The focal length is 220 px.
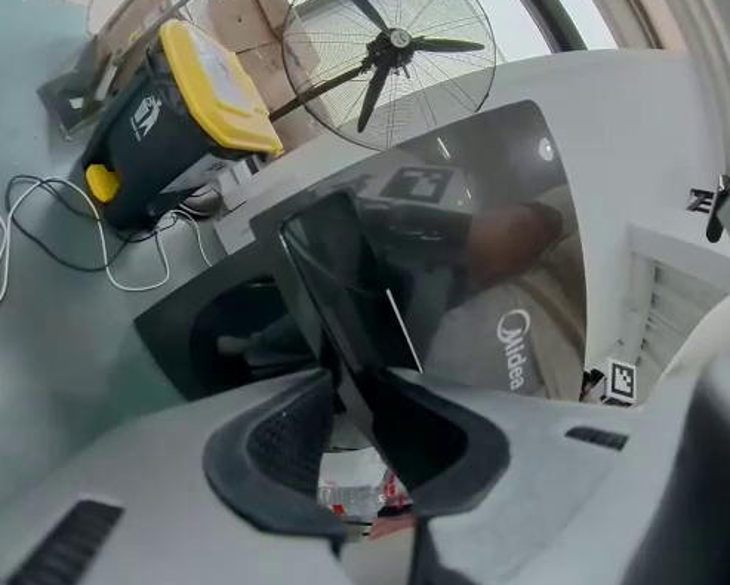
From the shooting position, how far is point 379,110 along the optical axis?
77.2 centimetres

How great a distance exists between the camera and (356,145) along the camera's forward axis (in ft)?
2.892

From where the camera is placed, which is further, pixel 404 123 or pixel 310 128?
pixel 310 128

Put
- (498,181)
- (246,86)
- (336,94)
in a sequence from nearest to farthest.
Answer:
(498,181) → (246,86) → (336,94)

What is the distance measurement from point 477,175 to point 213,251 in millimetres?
1073

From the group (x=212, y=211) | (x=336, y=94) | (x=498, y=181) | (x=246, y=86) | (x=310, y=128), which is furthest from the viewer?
(x=310, y=128)

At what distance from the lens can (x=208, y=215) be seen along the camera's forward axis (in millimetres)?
862

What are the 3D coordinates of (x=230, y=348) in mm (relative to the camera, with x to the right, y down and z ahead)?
(-358, 160, 542)

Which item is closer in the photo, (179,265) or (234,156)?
(234,156)

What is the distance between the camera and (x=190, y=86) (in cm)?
25.0

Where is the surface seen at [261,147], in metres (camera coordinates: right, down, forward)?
(-0.291, -0.404, 0.509)

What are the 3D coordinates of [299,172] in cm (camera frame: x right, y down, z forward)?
(-30.4, -55.9, 92.4)

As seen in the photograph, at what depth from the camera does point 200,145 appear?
34.2 cm

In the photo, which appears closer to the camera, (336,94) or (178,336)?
(178,336)

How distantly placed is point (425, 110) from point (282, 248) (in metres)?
0.979

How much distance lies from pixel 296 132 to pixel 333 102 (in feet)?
3.506

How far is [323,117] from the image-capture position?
2.117ft

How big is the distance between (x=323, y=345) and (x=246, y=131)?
0.568 m

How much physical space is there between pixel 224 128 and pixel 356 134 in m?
0.505

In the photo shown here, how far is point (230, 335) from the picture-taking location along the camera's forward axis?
0.538 m

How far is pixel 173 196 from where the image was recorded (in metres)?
0.513

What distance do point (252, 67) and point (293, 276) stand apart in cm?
122.7

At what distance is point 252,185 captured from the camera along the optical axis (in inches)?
38.11
